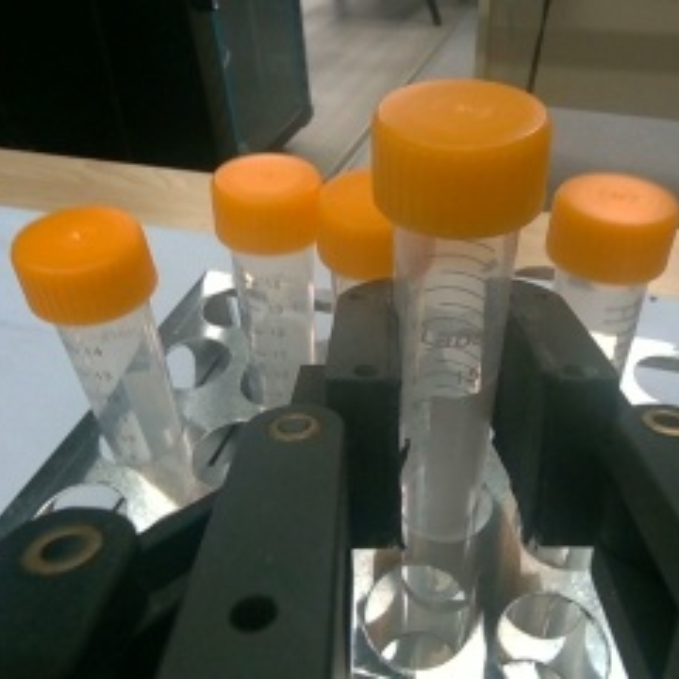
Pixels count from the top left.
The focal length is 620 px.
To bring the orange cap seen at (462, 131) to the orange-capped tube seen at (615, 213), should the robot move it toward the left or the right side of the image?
right
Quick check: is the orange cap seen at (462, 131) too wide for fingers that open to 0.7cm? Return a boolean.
True
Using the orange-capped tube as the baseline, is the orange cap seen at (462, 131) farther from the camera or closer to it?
closer
